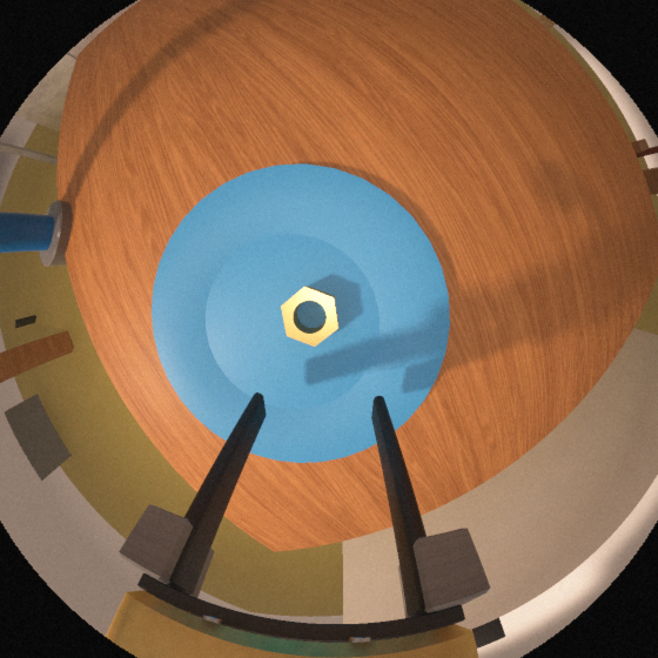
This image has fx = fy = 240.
Input: In this picture, how far from the camera is the plate at (261, 268)?
Output: 0.152 m
Input: Straight-line distance, the nut at (308, 334) to the plate at (261, 268)?
Output: 0.056 m
Input: From where this photo was taken, how far away is the surface at (422, 141)?
Output: 0.131 m
Input: What is the depth value of the nut at (308, 334)?
Output: 0.143 m
Input: I want to know how far the surface at (489, 236) is from the camera.
Output: 0.145 m
Input: I need the actual distance from the surface at (489, 236) to the surface at (322, 502), not the on-screen one.
Output: 0.291 m
